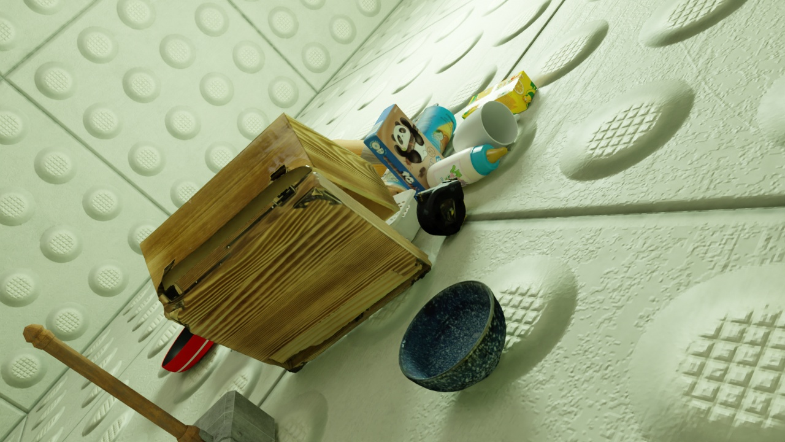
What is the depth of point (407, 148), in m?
0.889
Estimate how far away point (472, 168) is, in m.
0.818
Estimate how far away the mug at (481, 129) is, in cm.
88.0
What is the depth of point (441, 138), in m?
0.961
